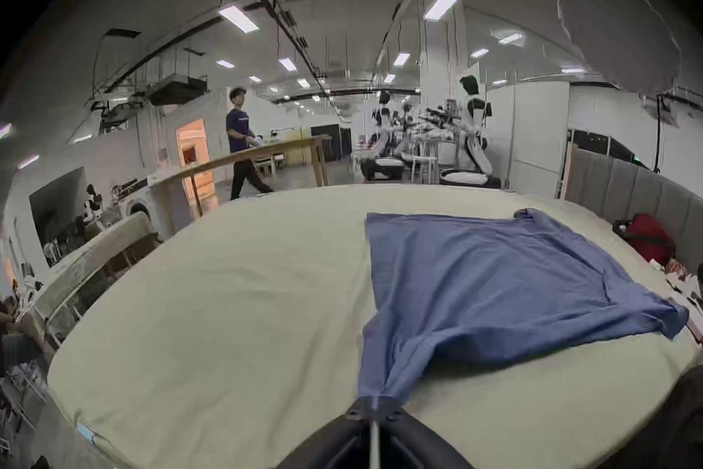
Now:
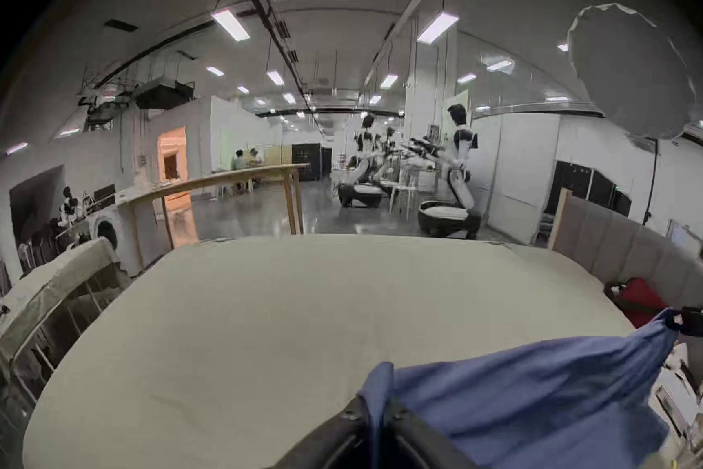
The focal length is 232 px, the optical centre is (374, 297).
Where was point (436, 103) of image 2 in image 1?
[450, 77]
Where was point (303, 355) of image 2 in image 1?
[346, 236]
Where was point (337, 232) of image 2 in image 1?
hidden
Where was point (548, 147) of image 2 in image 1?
[560, 114]
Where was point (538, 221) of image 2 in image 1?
[557, 184]
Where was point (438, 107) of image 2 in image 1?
[452, 81]
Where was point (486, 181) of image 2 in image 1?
[505, 150]
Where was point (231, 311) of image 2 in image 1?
[282, 224]
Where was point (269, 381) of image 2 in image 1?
[319, 249]
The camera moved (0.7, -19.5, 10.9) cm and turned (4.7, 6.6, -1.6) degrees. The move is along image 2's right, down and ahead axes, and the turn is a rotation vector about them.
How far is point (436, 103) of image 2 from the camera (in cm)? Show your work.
Match in image 1: (450, 77)
Lens distortion: too large to triangulate
Depth ≈ 412.9 cm
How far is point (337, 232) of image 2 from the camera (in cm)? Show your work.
Match in image 1: hidden, so can't triangulate
Depth ≈ 252.8 cm
